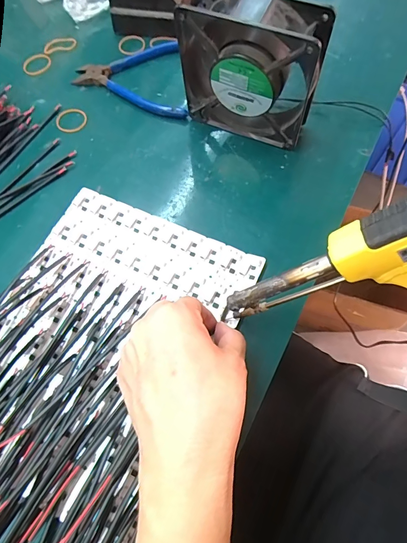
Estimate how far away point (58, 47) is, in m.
0.43
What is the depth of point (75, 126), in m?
0.37
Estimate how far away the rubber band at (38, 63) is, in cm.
42.5
